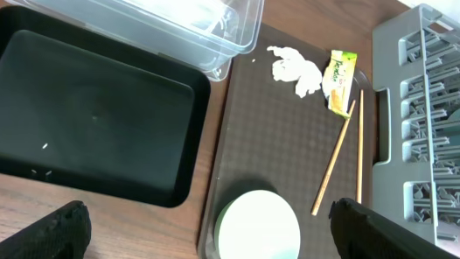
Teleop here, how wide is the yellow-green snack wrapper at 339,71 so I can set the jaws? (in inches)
About 2.1 inches.
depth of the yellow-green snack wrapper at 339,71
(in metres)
About 0.520 metres.
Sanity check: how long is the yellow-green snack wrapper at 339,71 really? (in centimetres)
About 11.5 centimetres.
